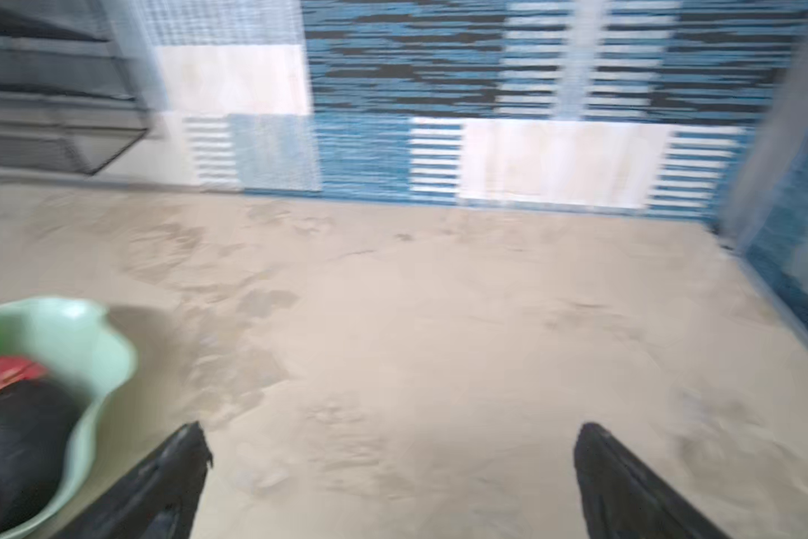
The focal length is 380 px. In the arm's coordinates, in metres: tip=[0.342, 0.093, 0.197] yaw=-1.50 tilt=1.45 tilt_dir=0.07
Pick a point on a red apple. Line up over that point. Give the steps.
Red apple: pixel (3, 371)
Going straight down, the gripper lands: below the image
Error right in the image ≈ -0.290 m
Error up in the image ≈ 0.135 m
Image right, in the arm's axes = (cos(yaw), sin(yaw)) = (cos(-1.50), sin(-1.50)) = (0.071, -0.997)
Image up, in the arm's axes = (-sin(yaw), cos(yaw)) = (0.997, 0.071)
Move = error right × image right + error up × image up = -0.290 × (0.071, -0.997) + 0.135 × (0.997, 0.071) = (0.114, 0.299) m
Target = tip + move = (0.342, 0.093) + (0.114, 0.299) = (0.456, 0.392) m
Length of the move = √(0.114² + 0.299²) = 0.320 m
Already lined up (within 0.02 m)? 0.320 ≥ 0.02, so no
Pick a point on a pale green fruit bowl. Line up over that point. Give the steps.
Pale green fruit bowl: pixel (59, 331)
Going straight down, the gripper lands: below the image
Error right in the image ≈ -0.275 m
Error up in the image ≈ 0.171 m
Image right, in the arm's axes = (cos(yaw), sin(yaw)) = (cos(-1.50), sin(-1.50)) = (0.071, -0.997)
Image up, in the arm's axes = (-sin(yaw), cos(yaw)) = (0.997, 0.071)
Move = error right × image right + error up × image up = -0.275 × (0.071, -0.997) + 0.171 × (0.997, 0.071) = (0.151, 0.286) m
Target = tip + move = (0.342, 0.093) + (0.151, 0.286) = (0.493, 0.379) m
Length of the move = √(0.151² + 0.286²) = 0.323 m
Already lined up (within 0.02 m)? 0.323 ≥ 0.02, so no
